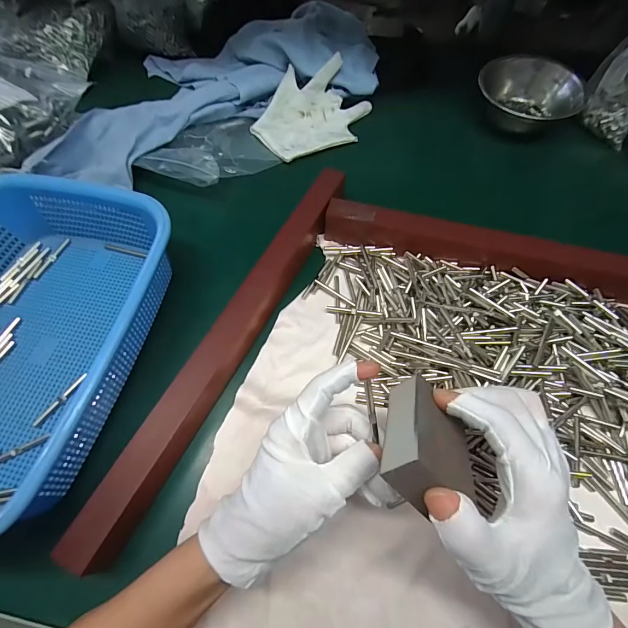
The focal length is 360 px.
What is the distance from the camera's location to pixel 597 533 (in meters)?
0.258

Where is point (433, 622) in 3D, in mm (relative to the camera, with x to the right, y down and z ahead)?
(80, 206, 238)

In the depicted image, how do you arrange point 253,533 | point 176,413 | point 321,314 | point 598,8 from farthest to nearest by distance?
point 598,8, point 321,314, point 176,413, point 253,533

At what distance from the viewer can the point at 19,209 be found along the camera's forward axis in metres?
0.363

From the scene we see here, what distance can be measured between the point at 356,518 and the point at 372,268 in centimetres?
21.8

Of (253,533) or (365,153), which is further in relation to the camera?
(365,153)

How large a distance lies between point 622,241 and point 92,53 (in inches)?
31.53

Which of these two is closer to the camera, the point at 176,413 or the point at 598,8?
the point at 176,413

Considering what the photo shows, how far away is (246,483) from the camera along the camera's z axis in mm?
215

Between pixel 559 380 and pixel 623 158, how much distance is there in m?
0.350

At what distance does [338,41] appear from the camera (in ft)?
1.535

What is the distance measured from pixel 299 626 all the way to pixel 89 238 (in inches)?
15.54

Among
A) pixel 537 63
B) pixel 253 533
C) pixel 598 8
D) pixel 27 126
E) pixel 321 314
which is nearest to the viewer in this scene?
pixel 253 533

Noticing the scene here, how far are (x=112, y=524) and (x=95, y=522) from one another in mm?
12

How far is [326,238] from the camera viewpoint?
1.283 feet

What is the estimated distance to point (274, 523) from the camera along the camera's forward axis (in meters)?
0.197

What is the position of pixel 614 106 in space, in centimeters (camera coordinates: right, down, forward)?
(37.2, -25.6, 44.1)

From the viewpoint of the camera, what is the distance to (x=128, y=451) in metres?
0.255

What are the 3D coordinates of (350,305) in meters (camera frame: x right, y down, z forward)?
(0.036, -0.008, 0.350)

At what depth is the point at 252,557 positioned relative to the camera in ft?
0.647

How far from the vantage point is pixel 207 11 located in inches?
20.82

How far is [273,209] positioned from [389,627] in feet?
1.379

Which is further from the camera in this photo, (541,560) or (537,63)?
(537,63)
